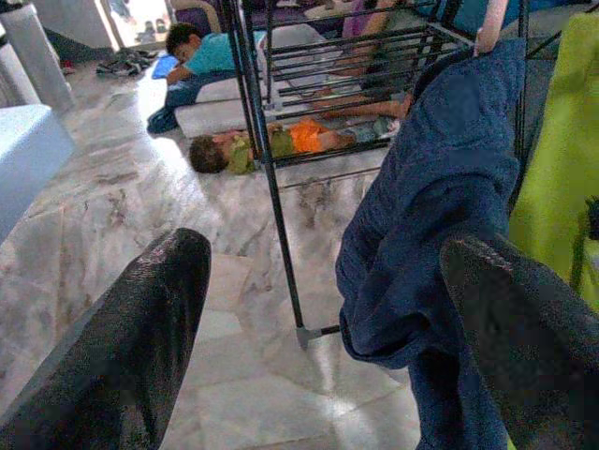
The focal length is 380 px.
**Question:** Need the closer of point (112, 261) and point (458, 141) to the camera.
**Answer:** Between point (112, 261) and point (458, 141), the lens is nearest to point (458, 141).

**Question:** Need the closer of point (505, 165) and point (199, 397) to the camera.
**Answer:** Between point (505, 165) and point (199, 397), the lens is nearest to point (505, 165).

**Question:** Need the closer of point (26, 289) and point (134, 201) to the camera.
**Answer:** Between point (26, 289) and point (134, 201), the lens is nearest to point (26, 289).

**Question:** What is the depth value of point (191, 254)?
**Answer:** In camera coordinates, point (191, 254) has a depth of 8.6 cm.

